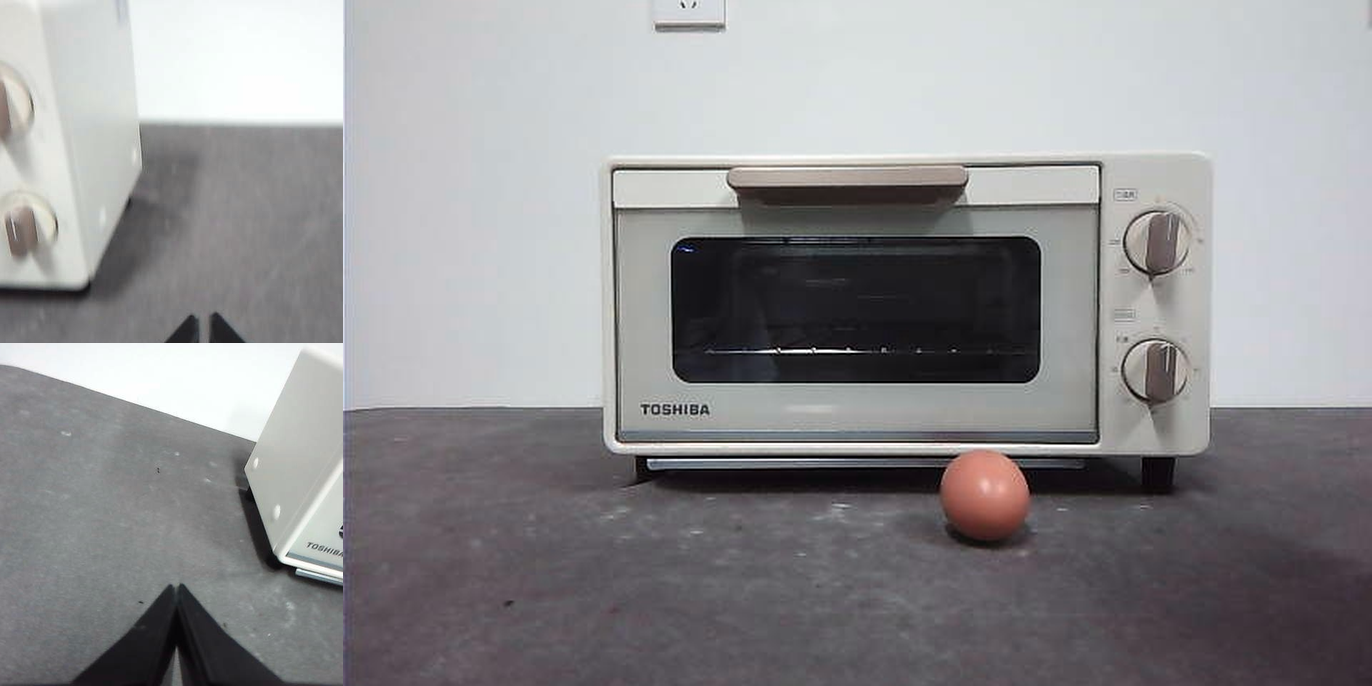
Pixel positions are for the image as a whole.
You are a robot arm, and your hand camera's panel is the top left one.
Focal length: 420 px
Query: how far left right up down to get on the dials near (x=0, y=99)
(A) 106 mm to the right / 53 mm down (B) 106 mm to the left / 53 mm up (C) 106 mm to the left / 53 mm down (D) 106 mm to the right / 53 mm up
Result: (B)
Query: how far till the fingertips are even with the dials near (x=0, y=99)
(A) 64 mm (B) 16 mm (C) 32 mm (D) 128 mm
Result: (D)
